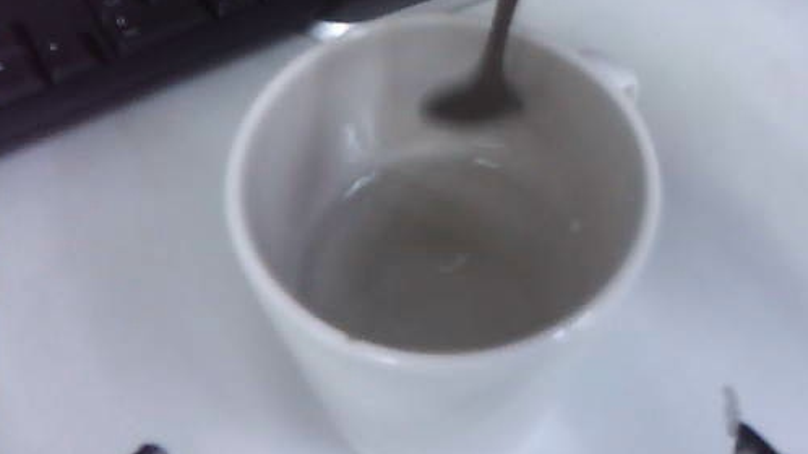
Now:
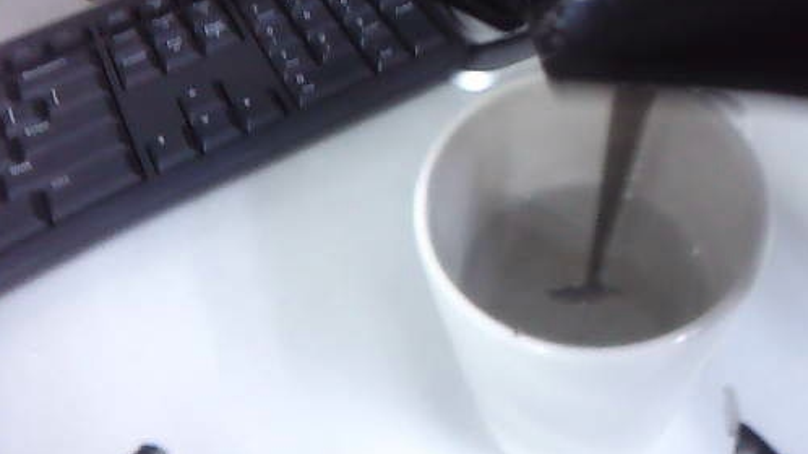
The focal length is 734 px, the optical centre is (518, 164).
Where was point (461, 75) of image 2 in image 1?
[320, 25]
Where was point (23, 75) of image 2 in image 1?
out of view
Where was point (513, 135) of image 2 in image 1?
[362, 92]
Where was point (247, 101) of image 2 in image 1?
[54, 46]
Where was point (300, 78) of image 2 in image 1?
[122, 22]
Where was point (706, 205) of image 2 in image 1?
[585, 177]
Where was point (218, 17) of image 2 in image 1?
out of view
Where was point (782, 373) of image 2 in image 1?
[661, 353]
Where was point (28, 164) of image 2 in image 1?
out of view
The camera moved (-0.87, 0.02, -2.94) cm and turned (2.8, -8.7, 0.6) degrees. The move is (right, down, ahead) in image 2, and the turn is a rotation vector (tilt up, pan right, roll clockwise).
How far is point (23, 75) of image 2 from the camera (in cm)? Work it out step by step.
In image 1: out of view, so can't triangulate
Depth by eye ≈ 34.7 cm
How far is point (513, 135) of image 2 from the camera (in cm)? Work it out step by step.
In image 1: (362, 92)
Lens distortion: small
With the camera's turn undone = (362, 92) rotated by (-2.8, 8.7, -0.6) degrees = (476, 130)
Shift in x = 476 - 513 = -37 px
Pixels from centre = 476 - 518 = -42 px
Depth = (focal length × move right - pixels from centre × move ahead) / shift = (734 × (-0.87) - (-42) × (-2.94)) / (-37) = (-638.58 - 123.48) / (-37) = -762.06 / (-37) = 20.6 cm
